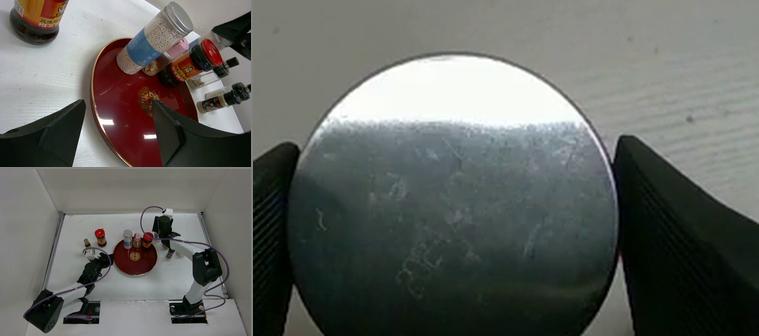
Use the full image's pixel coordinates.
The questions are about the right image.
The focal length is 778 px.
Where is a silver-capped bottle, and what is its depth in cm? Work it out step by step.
Pixel: (452, 169)
Edges: (289, 223), (618, 223)
Apparent span = 618 − 289 = 329 px
True span ≈ 5.5 cm
Distance from the camera = focal length × true span ÷ apparent span = 778 × 5.5 ÷ 329 = 13.0 cm
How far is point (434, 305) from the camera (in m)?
0.127
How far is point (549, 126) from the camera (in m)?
0.133
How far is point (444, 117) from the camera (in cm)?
13.5
